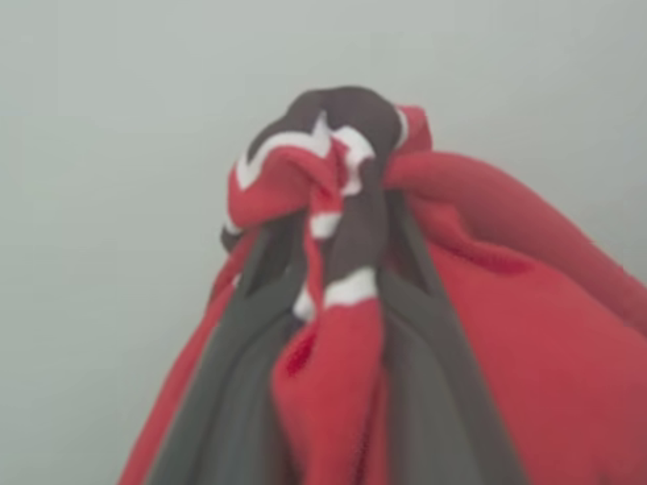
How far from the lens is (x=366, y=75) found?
0.479 meters

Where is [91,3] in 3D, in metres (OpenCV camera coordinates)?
(-0.161, -0.166, 0.437)

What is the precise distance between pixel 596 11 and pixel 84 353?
509mm

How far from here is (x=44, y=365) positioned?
58.2 centimetres

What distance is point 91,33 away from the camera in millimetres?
447

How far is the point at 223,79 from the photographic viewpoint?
47.2 centimetres

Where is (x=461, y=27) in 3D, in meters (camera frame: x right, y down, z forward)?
(0.105, -0.163, 0.467)

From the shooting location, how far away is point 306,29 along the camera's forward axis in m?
0.459

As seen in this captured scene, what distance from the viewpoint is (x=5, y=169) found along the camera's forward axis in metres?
0.491

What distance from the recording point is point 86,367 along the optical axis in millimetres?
587

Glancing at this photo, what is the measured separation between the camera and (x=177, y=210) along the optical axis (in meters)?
0.521

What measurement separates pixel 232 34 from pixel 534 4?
0.753ft

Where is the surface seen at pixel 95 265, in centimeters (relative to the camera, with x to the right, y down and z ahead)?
(-18.3, 1.7, 53.8)

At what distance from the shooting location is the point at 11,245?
1.716 ft

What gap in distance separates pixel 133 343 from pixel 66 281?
80mm

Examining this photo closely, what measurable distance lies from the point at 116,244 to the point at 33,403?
0.179m

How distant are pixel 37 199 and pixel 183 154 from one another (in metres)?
0.116

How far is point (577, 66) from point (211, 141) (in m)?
0.296
